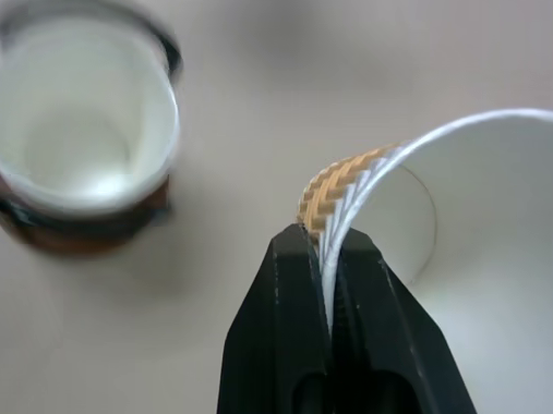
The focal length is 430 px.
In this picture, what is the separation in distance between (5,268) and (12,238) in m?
0.018

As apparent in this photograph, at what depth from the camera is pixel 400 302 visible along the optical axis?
66 millimetres

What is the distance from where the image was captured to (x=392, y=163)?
75 millimetres

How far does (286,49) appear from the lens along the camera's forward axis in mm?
359

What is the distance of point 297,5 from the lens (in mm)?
370

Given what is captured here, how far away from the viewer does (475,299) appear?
12.7 cm

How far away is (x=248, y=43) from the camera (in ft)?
1.120

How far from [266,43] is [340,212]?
30.9 cm

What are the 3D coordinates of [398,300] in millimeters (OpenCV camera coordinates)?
(18, 14, 66)

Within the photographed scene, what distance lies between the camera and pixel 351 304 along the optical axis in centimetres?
6.5

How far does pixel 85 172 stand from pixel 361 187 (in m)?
0.228

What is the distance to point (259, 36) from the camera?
34.8cm

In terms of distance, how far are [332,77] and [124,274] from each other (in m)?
0.239

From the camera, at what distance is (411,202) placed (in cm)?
13.9

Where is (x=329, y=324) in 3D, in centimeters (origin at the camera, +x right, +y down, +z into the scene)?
(0.8, 1.9, 6.9)

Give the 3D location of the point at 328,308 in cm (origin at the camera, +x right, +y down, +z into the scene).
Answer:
(0.8, 1.6, 6.9)
